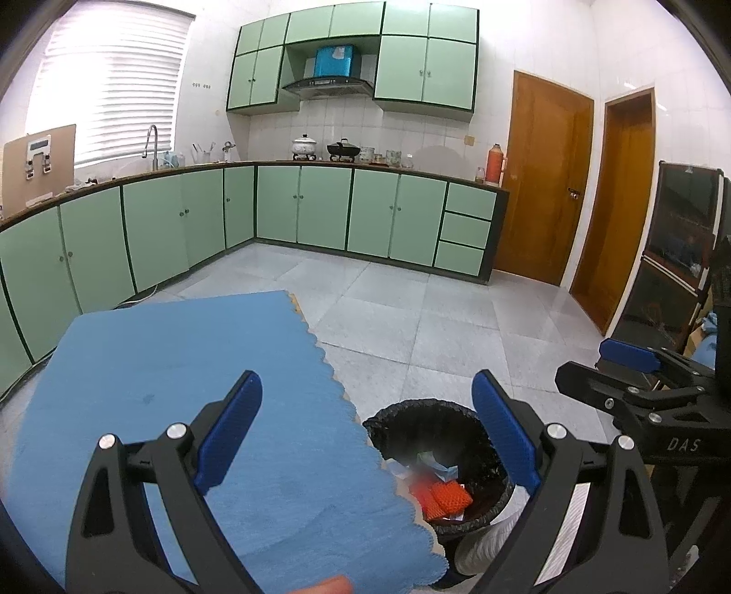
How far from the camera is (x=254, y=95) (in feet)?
6.511

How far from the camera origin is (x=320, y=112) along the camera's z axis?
2.346 m

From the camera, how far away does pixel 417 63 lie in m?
1.587

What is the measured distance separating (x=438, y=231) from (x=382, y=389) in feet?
4.612

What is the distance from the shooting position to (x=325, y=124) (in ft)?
7.846

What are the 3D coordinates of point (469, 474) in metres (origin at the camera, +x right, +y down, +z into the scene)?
(0.245, 0.421, 0.548)

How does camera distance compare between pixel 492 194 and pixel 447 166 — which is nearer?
pixel 492 194

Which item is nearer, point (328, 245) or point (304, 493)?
point (304, 493)

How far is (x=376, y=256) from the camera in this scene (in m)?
2.279

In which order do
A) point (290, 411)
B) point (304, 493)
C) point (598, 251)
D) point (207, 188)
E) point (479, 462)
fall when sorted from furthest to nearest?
point (598, 251), point (207, 188), point (479, 462), point (290, 411), point (304, 493)

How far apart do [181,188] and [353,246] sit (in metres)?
1.431

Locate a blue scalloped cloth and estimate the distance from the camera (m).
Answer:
(182,388), 0.309 m

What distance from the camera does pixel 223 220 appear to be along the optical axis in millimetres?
2009

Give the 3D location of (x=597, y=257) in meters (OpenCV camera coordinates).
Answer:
(2.174, -0.400, 1.982)

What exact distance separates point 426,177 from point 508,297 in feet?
3.626

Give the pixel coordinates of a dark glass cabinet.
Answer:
(681, 255)

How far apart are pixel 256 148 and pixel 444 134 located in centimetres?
203.2

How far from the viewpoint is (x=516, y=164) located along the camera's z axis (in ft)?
6.944

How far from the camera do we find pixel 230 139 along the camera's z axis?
2334 mm
